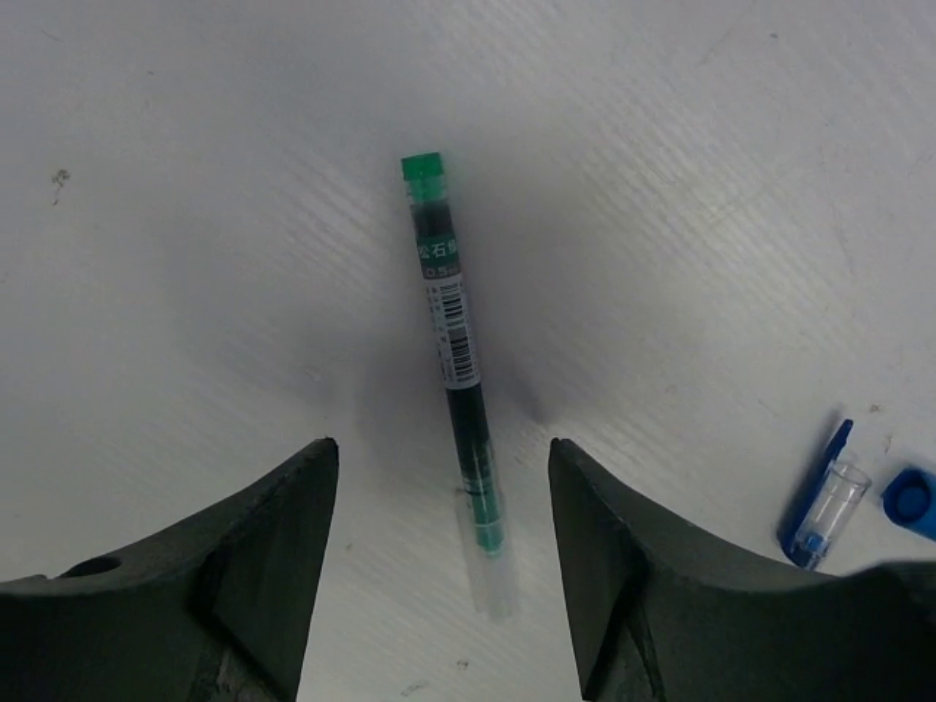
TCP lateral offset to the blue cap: 0.130 meters to the right
